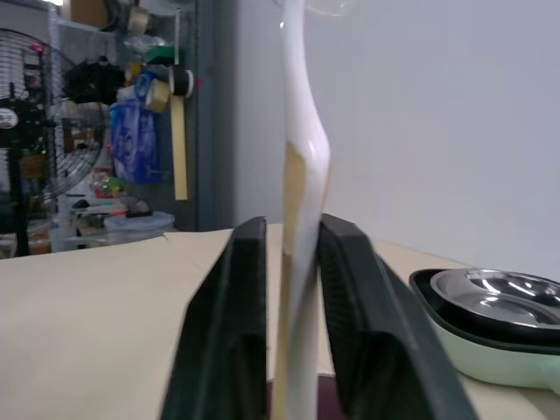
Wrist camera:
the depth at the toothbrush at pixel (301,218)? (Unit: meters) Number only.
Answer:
0.085
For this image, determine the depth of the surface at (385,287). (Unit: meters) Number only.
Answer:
0.065
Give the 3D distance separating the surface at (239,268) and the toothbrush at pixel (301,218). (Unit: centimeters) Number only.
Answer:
2.3
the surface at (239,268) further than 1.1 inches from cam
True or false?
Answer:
True.
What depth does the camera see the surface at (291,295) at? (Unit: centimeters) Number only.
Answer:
9.0
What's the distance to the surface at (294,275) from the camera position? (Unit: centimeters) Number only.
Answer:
8.9
